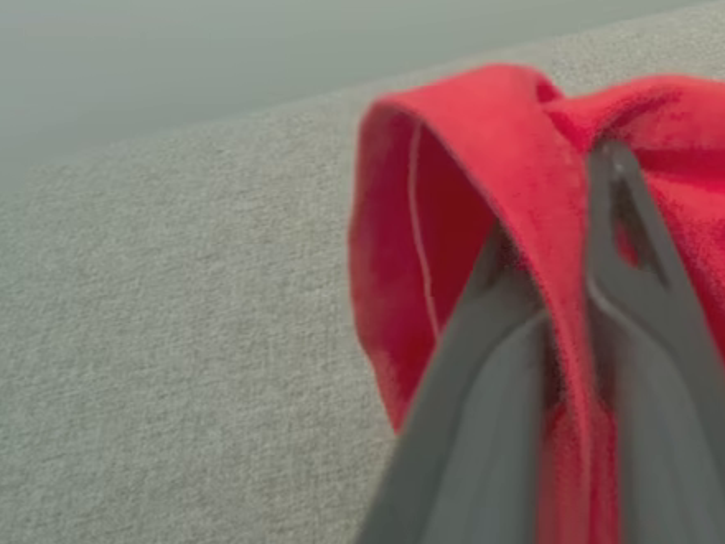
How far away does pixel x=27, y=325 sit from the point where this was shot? 294 mm
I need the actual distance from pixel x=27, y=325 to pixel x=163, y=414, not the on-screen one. 73 mm
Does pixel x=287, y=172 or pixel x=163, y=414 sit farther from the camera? Pixel x=287, y=172
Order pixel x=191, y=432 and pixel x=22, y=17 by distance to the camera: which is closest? Pixel x=191, y=432
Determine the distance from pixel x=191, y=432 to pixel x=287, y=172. 108 mm
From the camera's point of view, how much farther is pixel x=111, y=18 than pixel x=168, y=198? 301 mm
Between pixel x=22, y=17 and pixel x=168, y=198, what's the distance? 384 mm
